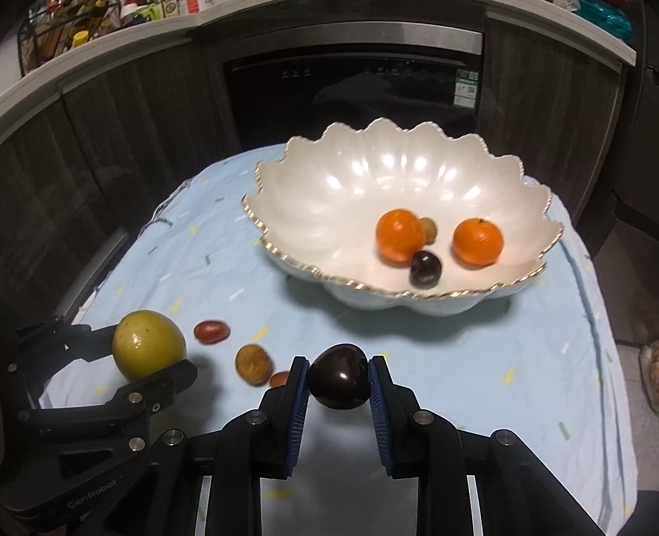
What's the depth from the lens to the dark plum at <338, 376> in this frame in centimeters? 10.5 centimetres
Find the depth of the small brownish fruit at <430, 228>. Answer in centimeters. 24.0 centimetres
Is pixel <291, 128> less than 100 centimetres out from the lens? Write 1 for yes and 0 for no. 1
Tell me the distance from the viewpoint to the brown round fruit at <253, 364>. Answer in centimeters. 17.2 centimetres
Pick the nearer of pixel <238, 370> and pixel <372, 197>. Pixel <238, 370>
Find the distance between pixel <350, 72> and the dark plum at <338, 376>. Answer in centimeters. 59.5 centimetres
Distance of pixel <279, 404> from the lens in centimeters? 8.4 centimetres
